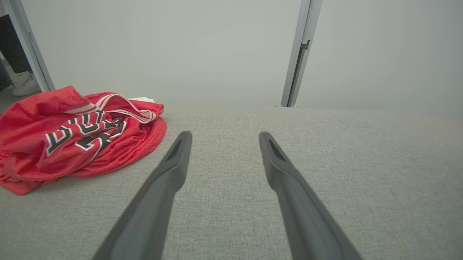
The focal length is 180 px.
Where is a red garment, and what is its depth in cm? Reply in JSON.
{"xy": [76, 135], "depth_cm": 21.0}
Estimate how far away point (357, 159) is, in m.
0.276
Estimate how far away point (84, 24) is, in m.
0.603
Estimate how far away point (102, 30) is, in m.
0.616
